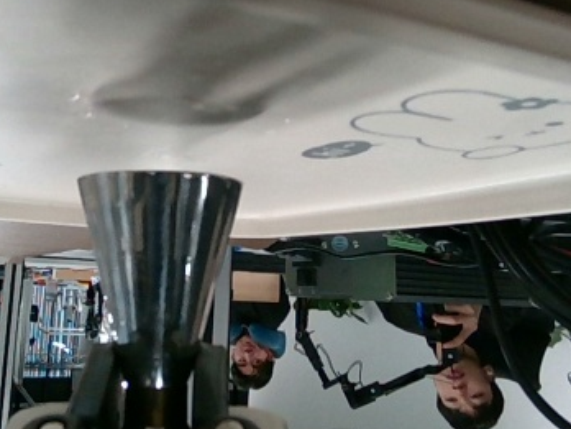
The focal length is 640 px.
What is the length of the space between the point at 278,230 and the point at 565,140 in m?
0.218

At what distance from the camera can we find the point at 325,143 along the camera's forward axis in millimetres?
192

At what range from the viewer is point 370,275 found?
1.639ft

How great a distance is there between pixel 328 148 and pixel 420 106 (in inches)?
2.04

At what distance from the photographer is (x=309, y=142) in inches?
7.58

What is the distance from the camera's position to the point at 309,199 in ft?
1.054

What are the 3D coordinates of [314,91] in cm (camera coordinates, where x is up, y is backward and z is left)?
(2.7, -14.1, -0.6)

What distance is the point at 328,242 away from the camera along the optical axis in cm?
53.0

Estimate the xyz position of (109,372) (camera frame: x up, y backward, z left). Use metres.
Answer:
(-0.036, -0.144, 0.040)

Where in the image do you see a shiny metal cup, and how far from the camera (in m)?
[158, 240], 0.139 m

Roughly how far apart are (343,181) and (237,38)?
0.502 ft

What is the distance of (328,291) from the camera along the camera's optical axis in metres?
0.536

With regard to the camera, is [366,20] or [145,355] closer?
[366,20]

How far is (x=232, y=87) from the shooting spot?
139 millimetres

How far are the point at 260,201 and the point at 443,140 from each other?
6.36 inches

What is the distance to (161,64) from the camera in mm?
123

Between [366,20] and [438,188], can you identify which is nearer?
[366,20]

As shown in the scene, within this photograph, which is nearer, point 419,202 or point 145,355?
point 145,355
